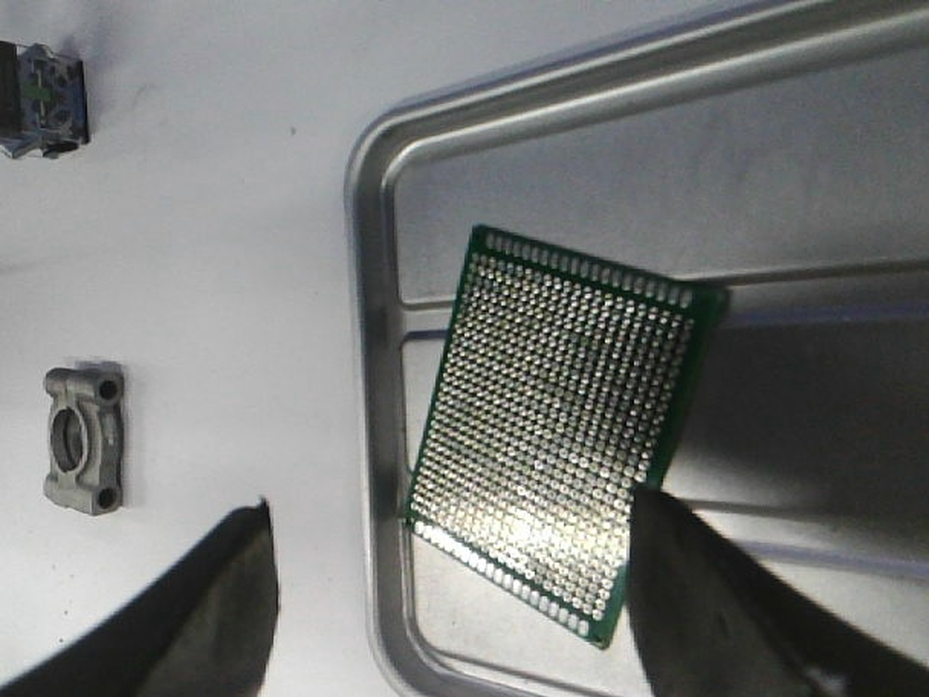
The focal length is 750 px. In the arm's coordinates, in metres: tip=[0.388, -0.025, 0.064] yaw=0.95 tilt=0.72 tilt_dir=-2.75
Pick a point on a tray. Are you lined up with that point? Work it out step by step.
Tray: pixel (743, 152)
Where the gripper would land, going straight down: (611, 495)
Error right in the picture ≈ 0.029 m
Error up in the picture ≈ 0.068 m
Picture right, in the arm's axes = (cos(yaw), sin(yaw)) = (cos(0.95), sin(0.95)) = (0.582, 0.813)
Picture up, in the arm's axes = (-sin(yaw), cos(yaw)) = (-0.813, 0.582)
Move = error right × picture right + error up × picture up = 0.029 × (0.582, 0.813) + 0.068 × (-0.813, 0.582) = (-0.038, 0.063) m
Target = tip + move = (0.388, -0.025) + (-0.038, 0.063) = (0.350, 0.038) m
Distance to move = √((-0.038)² + 0.063²) = 0.074 m
Lined up (within 0.02 m)? 0.074 ≥ 0.02, so no
